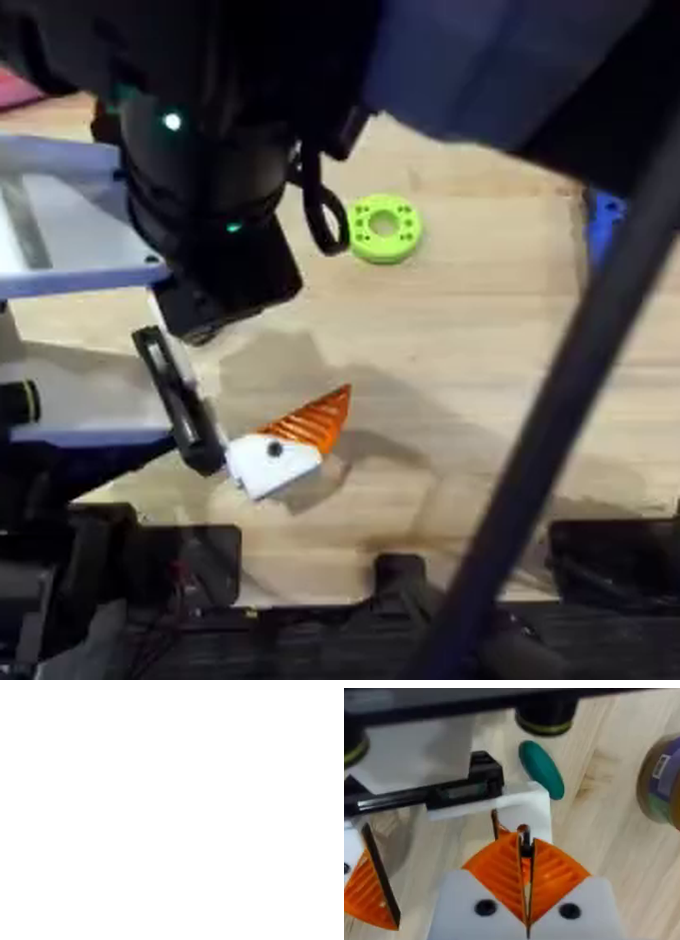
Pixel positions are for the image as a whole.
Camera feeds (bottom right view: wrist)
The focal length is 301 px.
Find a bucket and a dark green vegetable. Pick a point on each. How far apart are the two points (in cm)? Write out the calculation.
Bucket: at (667, 773), depth ≈ 38.9 cm
Dark green vegetable: at (541, 767), depth ≈ 36.9 cm
Difference across the image ≈ 16.4 cm
Depth difference = 38.9 - 36.9 = 2.0 cm
Distance = sqrt(difference across the image^2 + depth difference^2) = sqrt(16.4^2 + 2.0^2) = 16.5 cm
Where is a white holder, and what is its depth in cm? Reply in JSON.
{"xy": [527, 804], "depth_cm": 21.3}
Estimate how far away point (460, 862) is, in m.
0.42
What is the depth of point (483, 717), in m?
0.36
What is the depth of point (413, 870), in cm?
40.8
